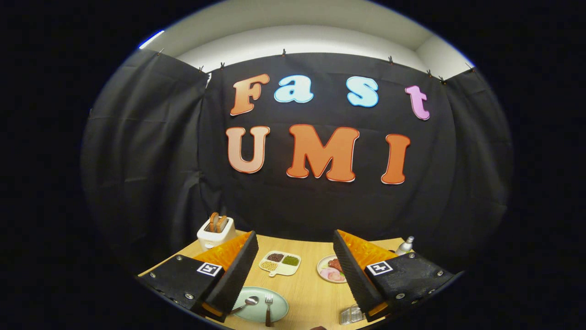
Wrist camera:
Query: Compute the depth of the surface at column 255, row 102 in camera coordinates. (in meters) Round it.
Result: Roughly 0.80 m.
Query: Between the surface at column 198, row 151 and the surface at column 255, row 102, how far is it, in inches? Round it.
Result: Around 23 in.
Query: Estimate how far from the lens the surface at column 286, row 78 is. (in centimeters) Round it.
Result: About 74 cm.
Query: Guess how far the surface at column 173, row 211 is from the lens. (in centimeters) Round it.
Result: 77 cm or so.
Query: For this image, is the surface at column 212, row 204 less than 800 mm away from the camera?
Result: no
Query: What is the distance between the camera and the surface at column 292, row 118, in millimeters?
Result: Roughly 764 mm.
